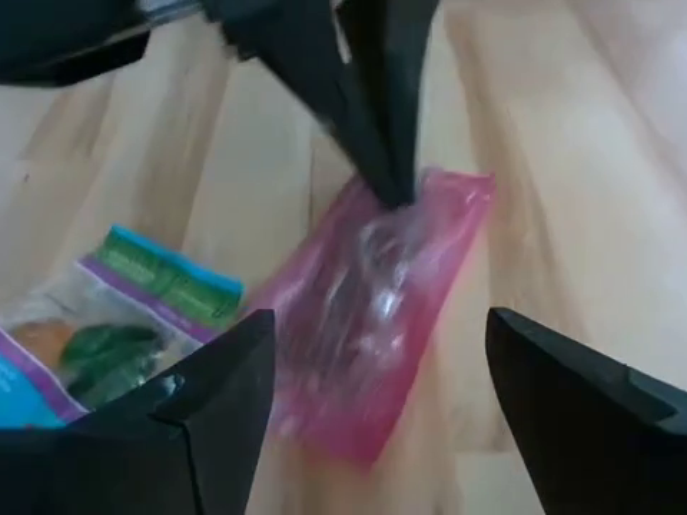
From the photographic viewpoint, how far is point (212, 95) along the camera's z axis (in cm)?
23.1

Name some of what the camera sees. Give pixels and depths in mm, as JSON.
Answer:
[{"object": "green-and-blue candy", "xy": [130, 322], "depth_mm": 144}]

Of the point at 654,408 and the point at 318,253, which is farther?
the point at 318,253

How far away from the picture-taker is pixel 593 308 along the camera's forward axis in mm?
142

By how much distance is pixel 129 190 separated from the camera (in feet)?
0.630

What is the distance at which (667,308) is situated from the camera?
14.0 cm

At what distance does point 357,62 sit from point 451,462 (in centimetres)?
12.0

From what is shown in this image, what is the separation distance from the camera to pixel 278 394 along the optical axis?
13.4 centimetres

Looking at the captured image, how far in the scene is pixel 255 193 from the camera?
18.5cm

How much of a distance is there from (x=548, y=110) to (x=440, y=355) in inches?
5.16

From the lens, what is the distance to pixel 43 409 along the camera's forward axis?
0.127m

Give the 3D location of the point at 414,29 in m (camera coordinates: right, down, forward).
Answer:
(0.021, -0.068, 0.137)

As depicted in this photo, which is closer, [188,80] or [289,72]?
[289,72]

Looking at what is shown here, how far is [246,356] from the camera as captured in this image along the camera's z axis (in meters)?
0.078

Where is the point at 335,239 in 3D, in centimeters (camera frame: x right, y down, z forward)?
(-0.3, -0.6, 16.7)

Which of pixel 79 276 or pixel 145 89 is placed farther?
pixel 145 89

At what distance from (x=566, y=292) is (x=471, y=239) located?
0.115 ft

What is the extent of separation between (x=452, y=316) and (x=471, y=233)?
3.4 centimetres
